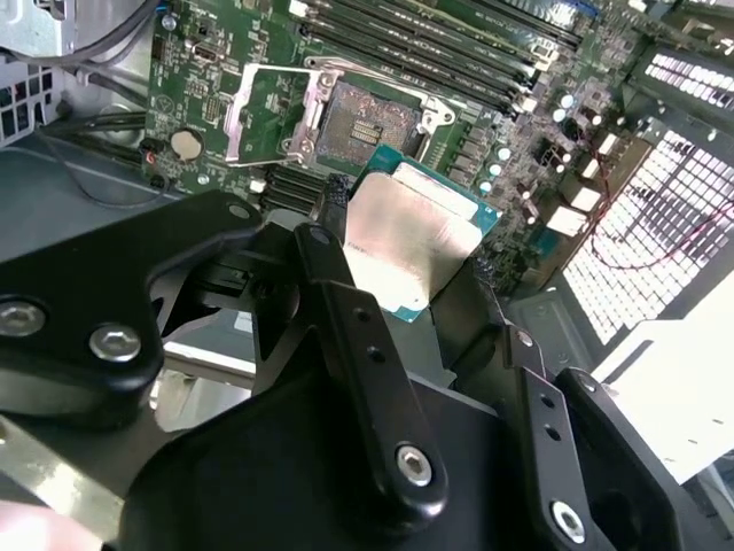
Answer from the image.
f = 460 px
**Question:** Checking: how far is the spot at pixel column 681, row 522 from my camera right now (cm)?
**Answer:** approx. 7.8 centimetres

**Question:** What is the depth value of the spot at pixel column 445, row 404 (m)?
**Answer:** approx. 0.087 metres

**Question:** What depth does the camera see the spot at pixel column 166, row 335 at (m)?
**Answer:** approx. 0.093 metres

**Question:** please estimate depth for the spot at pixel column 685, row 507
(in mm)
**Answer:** approx. 82 millimetres

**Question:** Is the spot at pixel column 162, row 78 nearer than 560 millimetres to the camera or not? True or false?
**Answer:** true

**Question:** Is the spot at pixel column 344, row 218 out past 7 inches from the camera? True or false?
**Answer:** false

